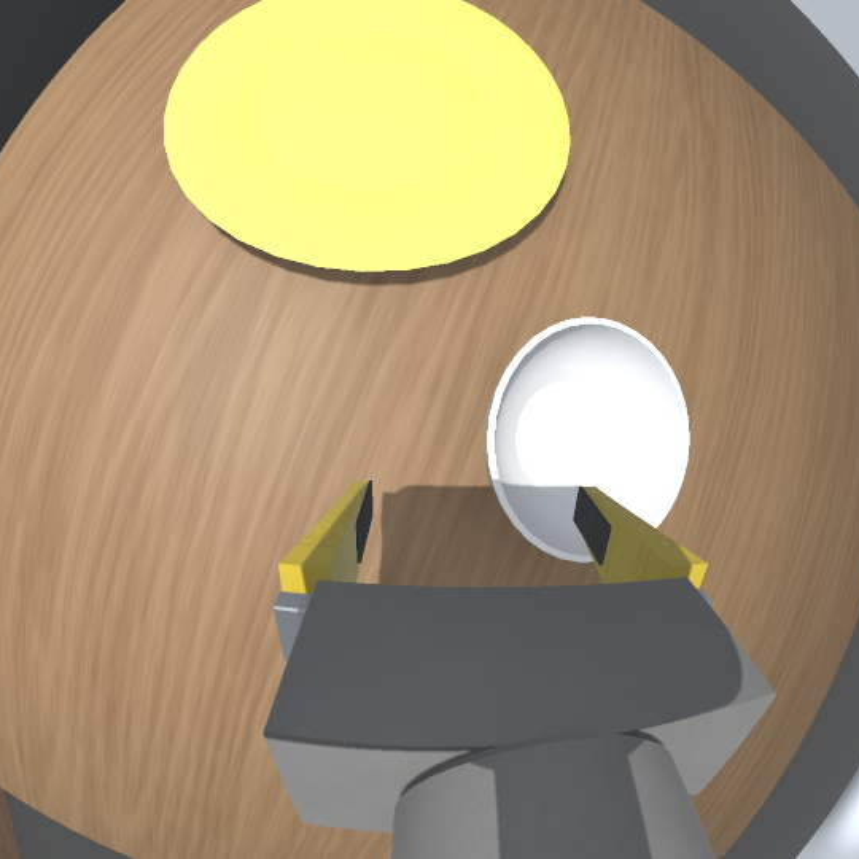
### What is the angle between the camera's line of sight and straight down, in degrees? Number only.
12

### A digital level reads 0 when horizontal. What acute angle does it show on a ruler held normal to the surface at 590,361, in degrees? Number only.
46

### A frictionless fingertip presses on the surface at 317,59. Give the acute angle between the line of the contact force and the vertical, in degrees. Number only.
0

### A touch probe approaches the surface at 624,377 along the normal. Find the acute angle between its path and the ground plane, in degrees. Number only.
42

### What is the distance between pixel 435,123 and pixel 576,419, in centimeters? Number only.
17.7

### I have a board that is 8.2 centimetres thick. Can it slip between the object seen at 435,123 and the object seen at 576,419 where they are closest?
no

